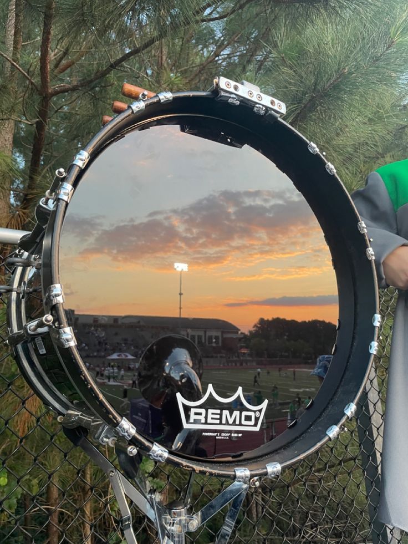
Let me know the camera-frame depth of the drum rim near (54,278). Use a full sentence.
The drum rim near (54,278) is at a depth of 91.0 centimeters.
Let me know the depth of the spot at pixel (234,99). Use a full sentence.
The spot at pixel (234,99) is at a depth of 107.0 centimeters.
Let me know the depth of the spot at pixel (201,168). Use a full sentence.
The spot at pixel (201,168) is at a depth of 109.0 centimeters.
